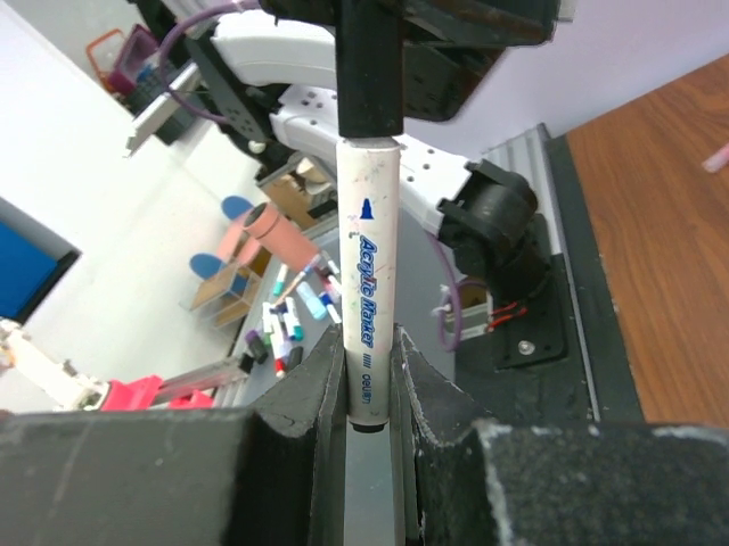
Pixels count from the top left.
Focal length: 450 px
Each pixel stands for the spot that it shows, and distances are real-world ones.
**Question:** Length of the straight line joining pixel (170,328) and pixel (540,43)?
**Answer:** 249 centimetres

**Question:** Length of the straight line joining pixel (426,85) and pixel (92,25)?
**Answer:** 295 centimetres

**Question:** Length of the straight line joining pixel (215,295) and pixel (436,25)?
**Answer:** 231 centimetres

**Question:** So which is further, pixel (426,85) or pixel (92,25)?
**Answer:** pixel (92,25)

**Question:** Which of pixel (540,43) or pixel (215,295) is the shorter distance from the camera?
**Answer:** pixel (540,43)

